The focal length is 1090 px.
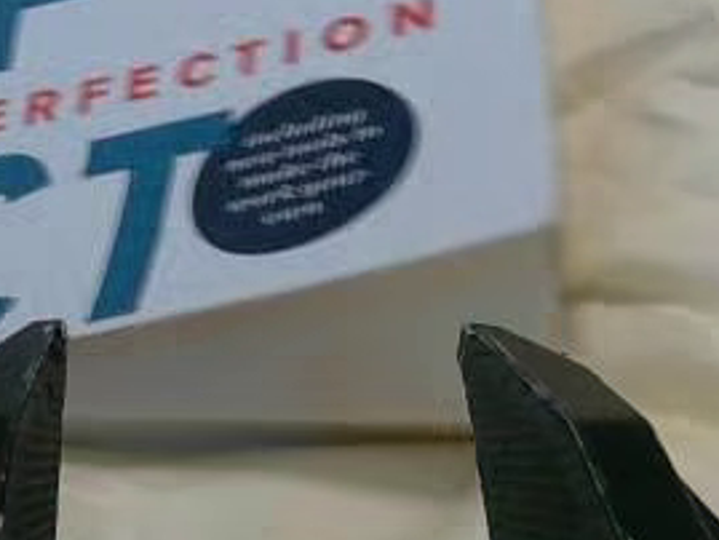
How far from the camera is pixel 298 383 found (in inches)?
6.34

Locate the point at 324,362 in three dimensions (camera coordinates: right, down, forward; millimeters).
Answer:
(-5, 13, 159)

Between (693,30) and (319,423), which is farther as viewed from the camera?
(693,30)

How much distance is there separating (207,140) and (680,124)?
3.09 inches

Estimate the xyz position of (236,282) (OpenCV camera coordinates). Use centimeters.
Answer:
(-1.7, 0.2, 15.2)

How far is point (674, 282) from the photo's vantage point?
173 mm

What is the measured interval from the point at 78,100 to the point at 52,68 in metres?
0.011

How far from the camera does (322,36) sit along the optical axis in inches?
7.00

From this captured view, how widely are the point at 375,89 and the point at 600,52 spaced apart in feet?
0.180

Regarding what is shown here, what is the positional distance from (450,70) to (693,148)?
0.047m

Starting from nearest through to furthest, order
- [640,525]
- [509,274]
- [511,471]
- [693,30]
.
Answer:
[640,525]
[511,471]
[509,274]
[693,30]

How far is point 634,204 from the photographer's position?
0.183m

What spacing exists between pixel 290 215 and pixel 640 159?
64 millimetres

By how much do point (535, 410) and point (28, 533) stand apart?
4.4 cm

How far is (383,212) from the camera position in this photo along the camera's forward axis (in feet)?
0.498

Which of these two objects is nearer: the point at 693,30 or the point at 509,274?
the point at 509,274

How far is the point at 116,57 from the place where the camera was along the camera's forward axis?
19.0cm

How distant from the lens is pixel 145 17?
0.636 ft

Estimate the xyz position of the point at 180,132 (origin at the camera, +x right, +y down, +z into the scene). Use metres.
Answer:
(-0.029, -0.022, 0.175)

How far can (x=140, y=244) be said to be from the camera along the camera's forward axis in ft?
0.535

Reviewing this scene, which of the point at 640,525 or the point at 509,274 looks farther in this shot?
the point at 509,274

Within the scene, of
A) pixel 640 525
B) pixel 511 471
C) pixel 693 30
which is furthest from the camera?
pixel 693 30

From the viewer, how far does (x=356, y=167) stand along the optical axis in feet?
0.521
